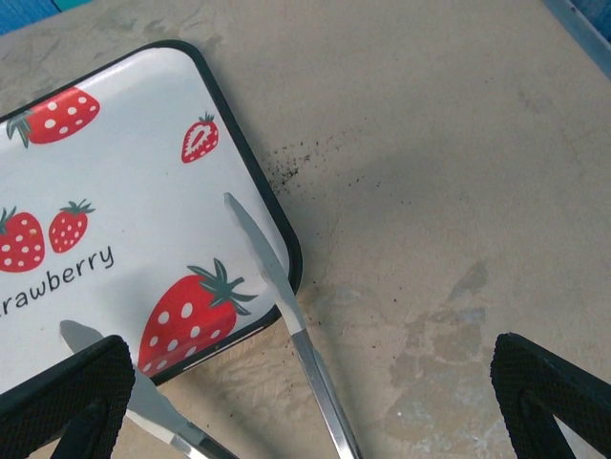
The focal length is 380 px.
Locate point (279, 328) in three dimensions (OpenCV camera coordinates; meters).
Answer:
(-0.017, 0.064, 0.239)

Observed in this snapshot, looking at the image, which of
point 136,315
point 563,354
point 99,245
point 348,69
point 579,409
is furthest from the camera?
point 348,69

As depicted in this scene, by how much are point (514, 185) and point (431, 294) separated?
0.094 m

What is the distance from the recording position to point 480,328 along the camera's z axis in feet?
0.727

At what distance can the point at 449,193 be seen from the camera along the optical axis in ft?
0.832

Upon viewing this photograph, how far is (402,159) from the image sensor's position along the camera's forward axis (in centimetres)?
26.7

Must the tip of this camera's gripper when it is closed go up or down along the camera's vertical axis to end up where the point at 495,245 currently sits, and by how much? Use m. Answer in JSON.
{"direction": "up", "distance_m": 0.021}

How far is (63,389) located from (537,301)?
9.42 inches

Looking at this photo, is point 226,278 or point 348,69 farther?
point 348,69

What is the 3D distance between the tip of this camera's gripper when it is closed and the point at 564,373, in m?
0.055

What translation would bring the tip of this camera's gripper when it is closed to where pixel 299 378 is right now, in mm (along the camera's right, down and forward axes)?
(-5, 59, 131)

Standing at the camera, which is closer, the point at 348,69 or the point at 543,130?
the point at 543,130

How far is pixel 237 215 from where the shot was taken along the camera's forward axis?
0.212m

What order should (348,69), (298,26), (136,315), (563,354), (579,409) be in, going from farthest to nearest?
(298,26) → (348,69) → (136,315) → (563,354) → (579,409)

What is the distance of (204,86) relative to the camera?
1.003 ft

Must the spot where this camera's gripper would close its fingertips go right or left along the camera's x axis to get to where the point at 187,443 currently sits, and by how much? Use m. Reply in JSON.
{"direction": "left", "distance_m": 0.062}

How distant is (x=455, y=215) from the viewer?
0.812 ft

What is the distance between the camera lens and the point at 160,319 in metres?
0.249

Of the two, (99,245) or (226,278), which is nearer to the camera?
(226,278)

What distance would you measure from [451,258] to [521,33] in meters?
0.195

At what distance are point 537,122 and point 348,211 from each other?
0.487ft

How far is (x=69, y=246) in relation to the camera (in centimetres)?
28.0

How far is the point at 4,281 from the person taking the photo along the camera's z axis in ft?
0.910

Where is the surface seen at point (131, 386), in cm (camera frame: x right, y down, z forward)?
(-4.6, 4.2, 9.7)

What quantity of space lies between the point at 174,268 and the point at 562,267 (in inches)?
9.90

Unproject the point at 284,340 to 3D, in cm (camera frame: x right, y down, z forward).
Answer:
(-1.4, 7.2, 23.6)

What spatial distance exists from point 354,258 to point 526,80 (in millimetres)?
187
